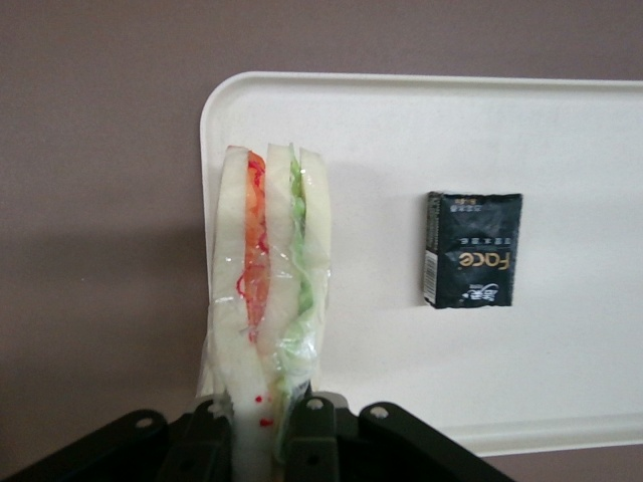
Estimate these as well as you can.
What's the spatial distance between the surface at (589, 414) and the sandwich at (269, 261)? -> 30.1 cm.
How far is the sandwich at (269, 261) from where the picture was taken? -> 15.8 cm.
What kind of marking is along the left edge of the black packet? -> It has a white barcode with thin dark lines.
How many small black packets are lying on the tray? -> There is one small black packet on the tray.
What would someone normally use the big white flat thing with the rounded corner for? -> It is a tray, normally used for carrying or holding food and other items.
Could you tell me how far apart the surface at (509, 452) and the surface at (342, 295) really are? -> 18.1 cm.
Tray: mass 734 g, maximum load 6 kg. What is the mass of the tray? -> The tray has a mass of 734 g.
